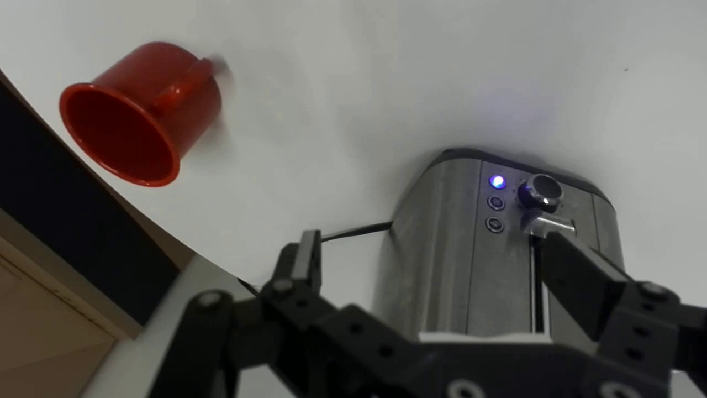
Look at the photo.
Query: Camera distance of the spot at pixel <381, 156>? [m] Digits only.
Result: 0.341
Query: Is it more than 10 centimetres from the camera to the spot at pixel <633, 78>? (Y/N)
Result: Y
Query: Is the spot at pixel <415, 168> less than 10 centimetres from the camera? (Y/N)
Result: N
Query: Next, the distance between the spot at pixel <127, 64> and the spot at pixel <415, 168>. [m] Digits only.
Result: 0.229
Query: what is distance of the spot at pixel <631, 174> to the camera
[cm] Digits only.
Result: 29.1
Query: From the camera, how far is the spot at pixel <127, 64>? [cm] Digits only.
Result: 28.9
